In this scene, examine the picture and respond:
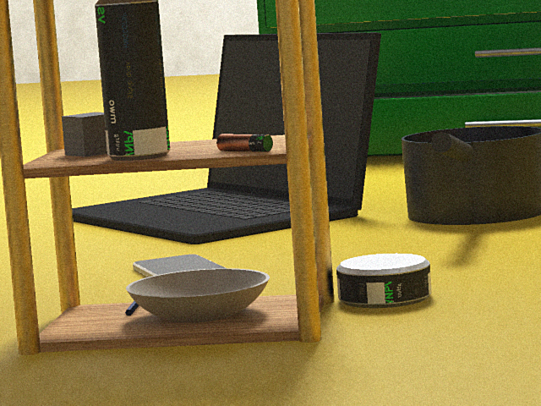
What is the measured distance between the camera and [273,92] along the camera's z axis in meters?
2.156

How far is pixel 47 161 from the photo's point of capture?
1.392m

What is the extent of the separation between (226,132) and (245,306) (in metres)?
0.856

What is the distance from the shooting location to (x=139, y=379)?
1.253 metres

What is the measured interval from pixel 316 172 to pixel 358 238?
36.8 cm

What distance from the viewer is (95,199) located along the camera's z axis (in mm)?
2328

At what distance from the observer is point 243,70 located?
7.285 ft

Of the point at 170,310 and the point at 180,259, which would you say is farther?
the point at 180,259

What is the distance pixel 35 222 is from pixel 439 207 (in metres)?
0.568

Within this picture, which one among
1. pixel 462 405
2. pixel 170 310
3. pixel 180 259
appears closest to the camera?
pixel 462 405

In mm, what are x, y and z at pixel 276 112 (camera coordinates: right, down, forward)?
(8, -118, 2145)

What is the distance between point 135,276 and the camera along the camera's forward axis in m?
1.695

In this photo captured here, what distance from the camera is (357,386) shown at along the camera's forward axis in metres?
1.186

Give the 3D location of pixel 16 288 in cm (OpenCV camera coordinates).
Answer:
(-21.1, 7.1, 135.6)

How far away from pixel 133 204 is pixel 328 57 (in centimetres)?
33.0

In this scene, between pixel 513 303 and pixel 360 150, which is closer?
pixel 513 303

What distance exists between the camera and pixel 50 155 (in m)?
1.447

